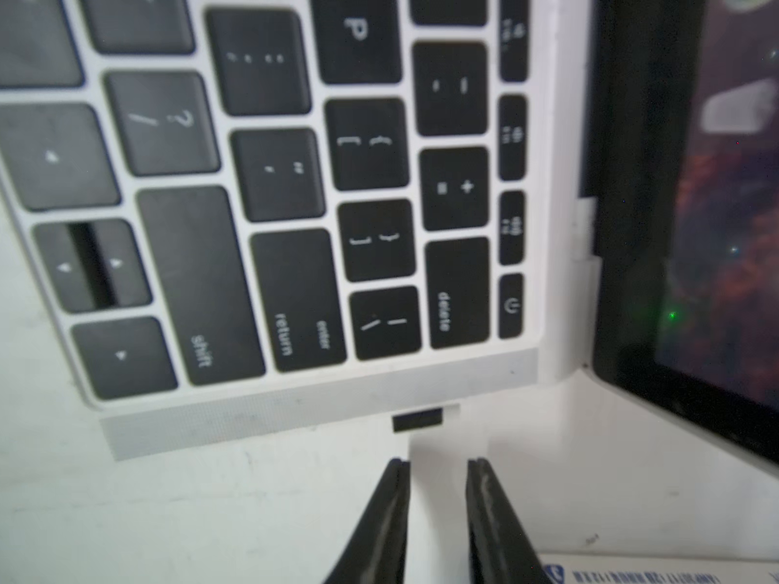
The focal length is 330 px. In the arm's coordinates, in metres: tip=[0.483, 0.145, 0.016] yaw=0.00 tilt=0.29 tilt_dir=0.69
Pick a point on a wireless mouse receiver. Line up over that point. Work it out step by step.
Wireless mouse receiver: pixel (417, 420)
Where the gripper would land: (429, 455)
Error right in the picture: about -0.005 m
Error up in the picture: about 0.017 m
Picture right, in the arm's axes = (cos(yaw), sin(yaw)) = (cos(0.00), sin(0.00)) = (1.000, 0.000)
Picture up, in the arm's axes = (-sin(yaw), cos(yaw)) = (0.000, 1.000)
Move = error right * picture right + error up * picture up = -0.005 * (1.000, 0.000) + 0.017 * (0.000, 1.000) = (-0.005, 0.017) m
New position = tip + move = (0.483, 0.145) + (-0.005, 0.017) = (0.478, 0.162) m
Distance to move = sqrt((-0.005)^2 + 0.017^2) = 0.018 m
Lined up already (within 0.02 m)? 0.018 < 0.02, so yes
